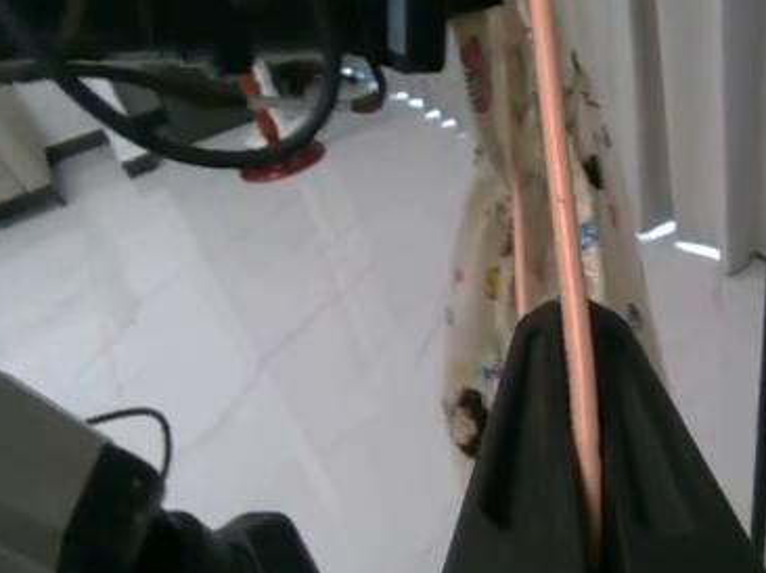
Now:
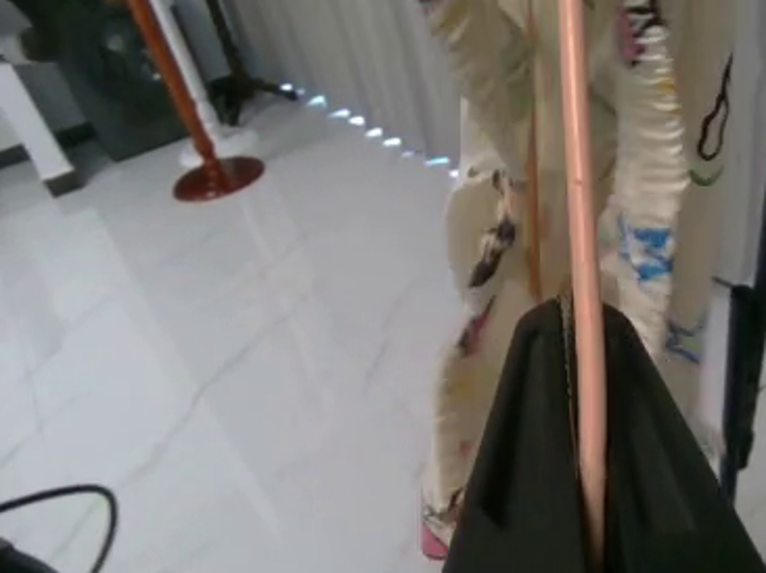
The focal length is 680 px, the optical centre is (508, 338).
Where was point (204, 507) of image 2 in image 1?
[265, 468]
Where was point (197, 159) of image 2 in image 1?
[262, 142]
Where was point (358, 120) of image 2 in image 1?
[417, 102]
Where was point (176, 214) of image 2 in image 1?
[242, 194]
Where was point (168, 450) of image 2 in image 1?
[233, 415]
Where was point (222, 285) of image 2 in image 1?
[285, 262]
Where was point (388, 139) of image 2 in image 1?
[444, 120]
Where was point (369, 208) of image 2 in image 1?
[424, 189]
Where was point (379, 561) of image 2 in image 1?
[428, 523]
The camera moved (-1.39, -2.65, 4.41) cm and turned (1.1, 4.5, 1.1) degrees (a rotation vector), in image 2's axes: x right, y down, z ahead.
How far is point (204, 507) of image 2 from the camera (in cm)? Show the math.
Match in image 1: (265, 468)
Lens distortion: small
Without the rotation = (265, 468) rotated by (-1.1, -4.5, -1.1) degrees = (205, 491)
Disparity in y = 491 - 507 = -16 px
Pixels from centre = 491 - 338 = 153 px
Depth = (focal length × move down - pixels from centre × move ahead) / disparity = (680 × (-2.65) - 153 × 4.41) / (-16) = (-1802 - 674.73) / (-16) = -2476.73 / (-16) = 154.8 cm
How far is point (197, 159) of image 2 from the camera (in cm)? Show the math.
Match in image 1: (262, 142)
Lens distortion: small
Without the rotation = (262, 142) rotated by (-1.1, -4.5, -1.1) degrees = (197, 155)
Disparity in y = 155 - 159 = -4 px, too small to triangulate
Depth by eye ≈ 308.4 cm
